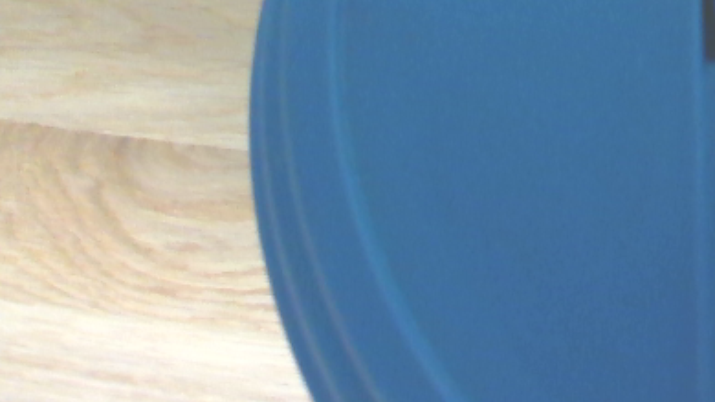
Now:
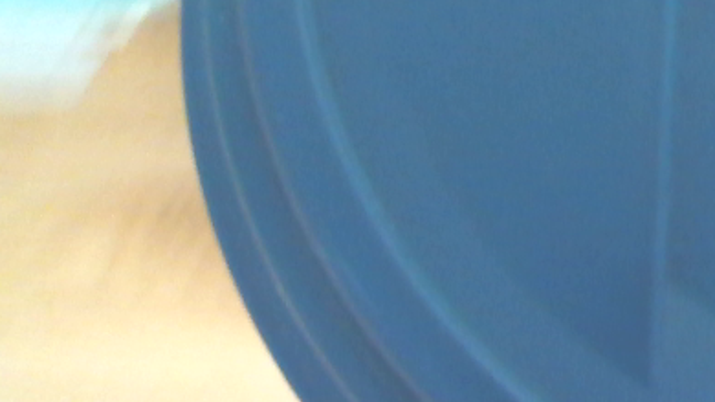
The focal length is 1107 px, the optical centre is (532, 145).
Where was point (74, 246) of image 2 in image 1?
out of view
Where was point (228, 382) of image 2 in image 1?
[26, 365]
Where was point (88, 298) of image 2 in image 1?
out of view
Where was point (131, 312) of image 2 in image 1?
out of view
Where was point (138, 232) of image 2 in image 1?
out of view
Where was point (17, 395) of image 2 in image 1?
out of view
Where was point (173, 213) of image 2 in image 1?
out of view
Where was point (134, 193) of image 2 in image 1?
out of view
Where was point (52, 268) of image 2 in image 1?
out of view
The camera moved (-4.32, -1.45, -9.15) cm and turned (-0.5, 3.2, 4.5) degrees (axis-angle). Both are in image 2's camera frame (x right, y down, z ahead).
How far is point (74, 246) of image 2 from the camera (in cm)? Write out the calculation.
Same point in image 1: out of view, so can't triangulate
Depth ~ 40.1 cm
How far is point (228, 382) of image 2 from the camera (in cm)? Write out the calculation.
Same point in image 1: (26, 365)
Lens distortion: small
Corrected for the turn = (26, 365) rotated by (0.5, -3.2, -4.5) degrees = (-30, 403)
Shift in x = -30 - 228 = -258 px
Pixels from centre = -30 - 532 = -562 px
Depth = (focal length * move right - pixels from centre * move ahead) / shift = (1107 * (-4.32) - (-562) * (-9.15)) / (-258) = (-4782.24 - 5142.3) / (-258) = -9924.54 / (-258) = 38.5 cm
